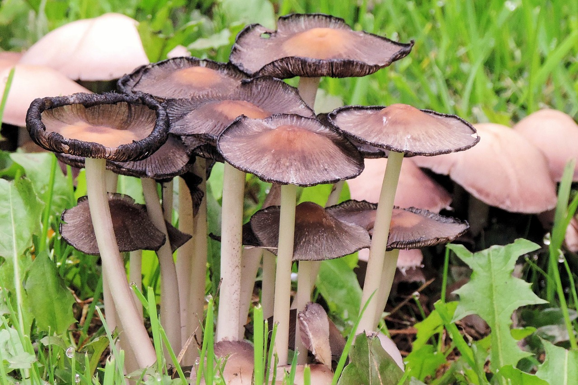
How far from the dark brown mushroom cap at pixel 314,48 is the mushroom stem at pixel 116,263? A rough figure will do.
Approx. 0.10 meters
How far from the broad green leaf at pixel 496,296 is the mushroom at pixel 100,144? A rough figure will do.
Approx. 0.17 meters
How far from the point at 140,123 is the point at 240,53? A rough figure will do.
Approx. 0.05 meters
